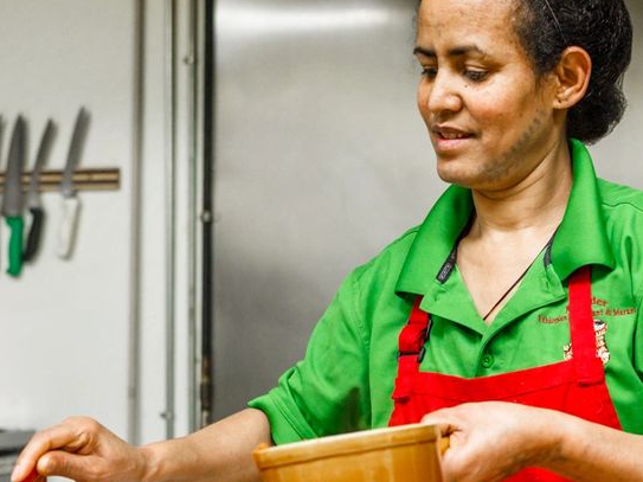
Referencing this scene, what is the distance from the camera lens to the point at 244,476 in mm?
1634

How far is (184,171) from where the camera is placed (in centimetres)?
339

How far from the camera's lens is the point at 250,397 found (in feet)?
10.9

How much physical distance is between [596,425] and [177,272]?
2.33m

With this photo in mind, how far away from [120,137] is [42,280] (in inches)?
18.1

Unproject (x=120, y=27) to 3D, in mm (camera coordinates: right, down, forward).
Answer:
(-556, -588, 3430)

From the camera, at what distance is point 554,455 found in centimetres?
114

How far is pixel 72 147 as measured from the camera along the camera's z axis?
342 centimetres

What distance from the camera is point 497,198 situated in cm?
157

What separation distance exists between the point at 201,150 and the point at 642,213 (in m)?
2.08

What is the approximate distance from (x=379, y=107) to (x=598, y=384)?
1977 millimetres

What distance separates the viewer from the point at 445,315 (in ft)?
4.97

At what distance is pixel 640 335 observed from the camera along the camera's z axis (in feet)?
4.56

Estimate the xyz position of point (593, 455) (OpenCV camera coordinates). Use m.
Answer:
(0.26, 0.20, 1.16)

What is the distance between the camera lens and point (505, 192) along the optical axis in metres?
1.56

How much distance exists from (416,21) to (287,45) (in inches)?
74.1

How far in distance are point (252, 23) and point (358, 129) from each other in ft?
1.39

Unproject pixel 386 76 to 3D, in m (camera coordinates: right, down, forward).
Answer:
(0.17, -0.44, 3.30)

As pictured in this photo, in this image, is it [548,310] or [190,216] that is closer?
[548,310]

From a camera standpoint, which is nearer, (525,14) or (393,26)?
(525,14)
